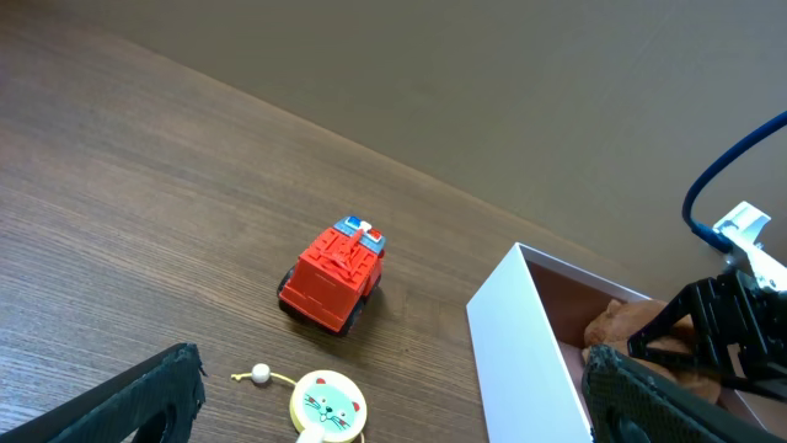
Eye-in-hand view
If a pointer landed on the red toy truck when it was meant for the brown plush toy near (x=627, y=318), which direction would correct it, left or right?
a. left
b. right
b
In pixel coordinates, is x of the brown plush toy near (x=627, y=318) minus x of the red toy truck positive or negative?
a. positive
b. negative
a
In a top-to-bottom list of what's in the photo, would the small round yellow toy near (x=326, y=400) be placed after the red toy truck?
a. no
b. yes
b
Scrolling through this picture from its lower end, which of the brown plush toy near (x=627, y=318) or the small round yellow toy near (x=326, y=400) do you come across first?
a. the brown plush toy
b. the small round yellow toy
b
